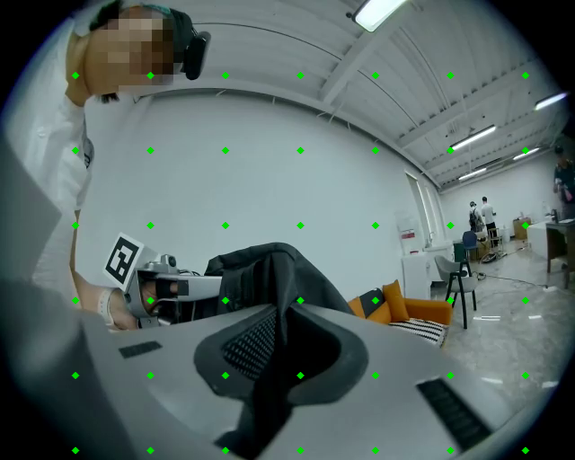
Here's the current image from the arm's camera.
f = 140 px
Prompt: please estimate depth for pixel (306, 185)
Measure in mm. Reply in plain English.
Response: Estimated at 1037 millimeters.

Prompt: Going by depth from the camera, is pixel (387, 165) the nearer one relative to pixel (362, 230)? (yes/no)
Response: No.

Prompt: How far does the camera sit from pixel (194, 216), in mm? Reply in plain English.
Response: It's roughly 698 millimeters from the lens.

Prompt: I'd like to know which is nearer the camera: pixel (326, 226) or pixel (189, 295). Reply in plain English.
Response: The nearer one is pixel (189, 295).

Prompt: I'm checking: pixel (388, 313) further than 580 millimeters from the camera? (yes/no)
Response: Yes.

